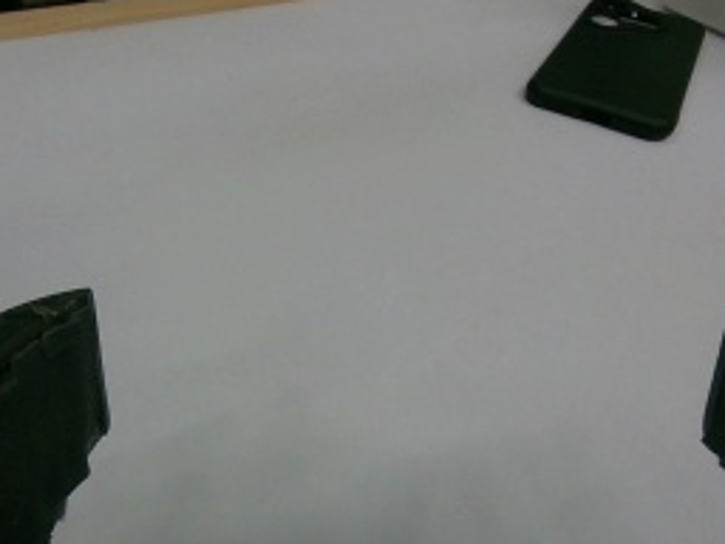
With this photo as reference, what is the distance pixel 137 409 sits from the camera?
0.172m

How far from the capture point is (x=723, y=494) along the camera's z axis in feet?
0.556

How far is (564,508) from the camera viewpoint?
16.2 cm

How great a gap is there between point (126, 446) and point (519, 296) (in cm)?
13.9

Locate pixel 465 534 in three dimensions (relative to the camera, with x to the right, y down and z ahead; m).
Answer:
(0.026, 0.067, 0.155)

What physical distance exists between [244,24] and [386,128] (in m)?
0.141

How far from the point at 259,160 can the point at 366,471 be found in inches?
6.06

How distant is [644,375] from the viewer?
0.653ft

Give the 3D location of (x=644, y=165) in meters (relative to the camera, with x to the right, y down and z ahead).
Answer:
(0.132, -0.050, 0.293)

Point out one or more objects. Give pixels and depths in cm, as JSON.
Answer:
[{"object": "black case", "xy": [615, 66], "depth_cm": 34.7}]

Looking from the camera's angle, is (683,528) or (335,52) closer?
(683,528)

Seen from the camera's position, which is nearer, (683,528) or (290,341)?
(683,528)

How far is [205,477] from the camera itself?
0.522 ft

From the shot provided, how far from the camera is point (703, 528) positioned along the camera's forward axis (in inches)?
6.38

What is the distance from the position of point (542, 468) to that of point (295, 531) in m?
0.070

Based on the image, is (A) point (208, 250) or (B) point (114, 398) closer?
(B) point (114, 398)

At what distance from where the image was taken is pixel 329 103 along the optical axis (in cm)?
31.1

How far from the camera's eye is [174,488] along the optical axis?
0.156 m
